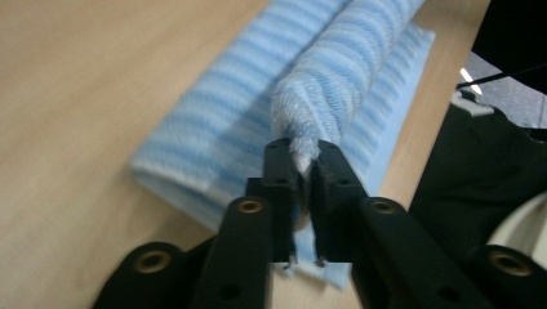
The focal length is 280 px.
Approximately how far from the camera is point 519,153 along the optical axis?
0.905 ft

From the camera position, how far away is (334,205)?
0.259 ft

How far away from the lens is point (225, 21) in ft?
0.719

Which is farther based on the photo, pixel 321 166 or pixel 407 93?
pixel 407 93

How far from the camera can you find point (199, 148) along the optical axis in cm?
16.9

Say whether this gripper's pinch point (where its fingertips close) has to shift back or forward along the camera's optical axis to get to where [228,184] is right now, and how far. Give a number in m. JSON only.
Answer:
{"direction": "forward", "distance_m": 0.048}

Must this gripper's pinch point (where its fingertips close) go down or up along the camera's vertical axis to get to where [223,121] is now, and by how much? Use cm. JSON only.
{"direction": "up", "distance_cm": 2.9}

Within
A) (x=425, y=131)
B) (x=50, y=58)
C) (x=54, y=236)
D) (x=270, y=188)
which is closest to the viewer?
(x=270, y=188)

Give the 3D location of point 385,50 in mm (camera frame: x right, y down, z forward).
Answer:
(76, -71, 191)

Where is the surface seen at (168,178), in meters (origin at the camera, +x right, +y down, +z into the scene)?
(-0.059, 0.013, 0.155)

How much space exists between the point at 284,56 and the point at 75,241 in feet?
0.587

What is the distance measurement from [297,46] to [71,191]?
18.2 cm

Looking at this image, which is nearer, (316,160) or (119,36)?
(316,160)

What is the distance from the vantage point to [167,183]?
0.517 feet

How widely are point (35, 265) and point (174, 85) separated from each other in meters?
0.121

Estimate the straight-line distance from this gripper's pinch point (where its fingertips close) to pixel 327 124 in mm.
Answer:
42

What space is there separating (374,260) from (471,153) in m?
0.271

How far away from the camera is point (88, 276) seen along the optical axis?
131mm

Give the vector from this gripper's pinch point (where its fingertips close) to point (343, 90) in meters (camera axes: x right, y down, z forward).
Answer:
(0.030, -0.044, 0.045)

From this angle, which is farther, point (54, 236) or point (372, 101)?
point (372, 101)

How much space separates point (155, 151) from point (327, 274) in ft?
0.391

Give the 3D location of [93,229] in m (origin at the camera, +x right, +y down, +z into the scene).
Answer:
(-0.090, 0.038, 0.139)

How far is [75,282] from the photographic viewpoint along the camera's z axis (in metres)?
0.129

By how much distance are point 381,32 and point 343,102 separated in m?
0.071

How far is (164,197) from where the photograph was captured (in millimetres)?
154

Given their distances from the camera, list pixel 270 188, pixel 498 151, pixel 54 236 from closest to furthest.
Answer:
pixel 270 188 < pixel 54 236 < pixel 498 151

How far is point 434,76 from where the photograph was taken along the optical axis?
0.257 metres
